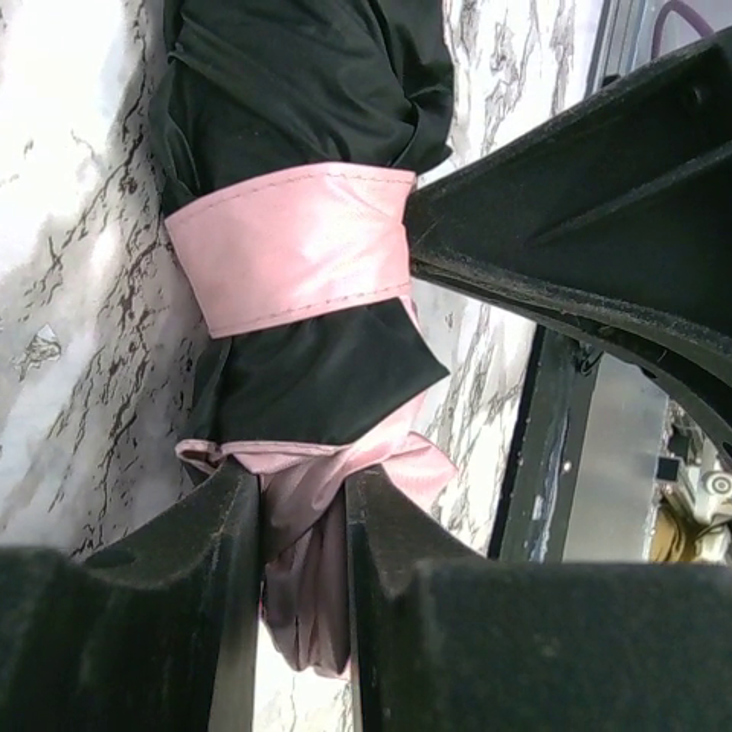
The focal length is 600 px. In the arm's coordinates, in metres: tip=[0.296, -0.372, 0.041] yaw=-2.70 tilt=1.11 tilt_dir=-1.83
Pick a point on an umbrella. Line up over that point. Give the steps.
Umbrella: pixel (301, 113)
Spot straight below the gripper: (307, 448)
Error right in the image ≈ -0.011 m
Error up in the image ≈ 0.076 m
Image right, in the arm's axes = (cos(yaw), sin(yaw)) = (cos(-2.70), sin(-2.70)) = (-0.904, -0.427)
Image up, in the arm's axes = (-sin(yaw), cos(yaw)) = (0.427, -0.904)
Move = error right * image right + error up * image up = -0.011 * (-0.904, -0.427) + 0.076 * (0.427, -0.904) = (0.042, -0.064) m
Goal = tip + move = (0.296, -0.372) + (0.042, -0.064) = (0.338, -0.436) m
Length of the move = sqrt(0.042^2 + (-0.064)^2) = 0.077 m
Lined up already (within 0.02 m)? 0.077 >= 0.02, so no
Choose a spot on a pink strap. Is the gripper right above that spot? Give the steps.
Pink strap: pixel (293, 244)
Spot straight below the gripper: (307, 448)
Error right in the image ≈ -0.018 m
Error up in the image ≈ 0.047 m
Image right, in the arm's axes = (cos(yaw), sin(yaw)) = (cos(-2.70), sin(-2.70)) = (-0.904, -0.427)
Image up, in the arm's axes = (-sin(yaw), cos(yaw)) = (0.427, -0.904)
Move = error right * image right + error up * image up = -0.018 * (-0.904, -0.427) + 0.047 * (0.427, -0.904) = (0.036, -0.035) m
Goal = tip + move = (0.296, -0.372) + (0.036, -0.035) = (0.332, -0.407) m
Length of the move = sqrt(0.036^2 + (-0.035)^2) = 0.050 m
Lined up (within 0.02 m)? 0.050 >= 0.02, so no
